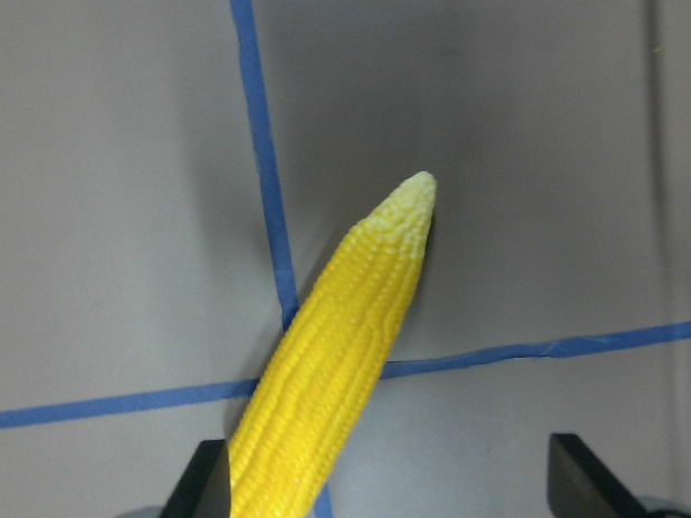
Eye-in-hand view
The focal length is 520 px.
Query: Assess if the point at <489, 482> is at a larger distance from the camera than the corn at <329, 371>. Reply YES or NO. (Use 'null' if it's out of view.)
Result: YES.
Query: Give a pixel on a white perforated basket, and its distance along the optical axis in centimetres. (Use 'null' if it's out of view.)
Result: null
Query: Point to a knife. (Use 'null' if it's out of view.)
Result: null
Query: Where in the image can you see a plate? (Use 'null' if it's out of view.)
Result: null
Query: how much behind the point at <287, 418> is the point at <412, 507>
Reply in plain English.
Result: 5.6 centimeters farther.
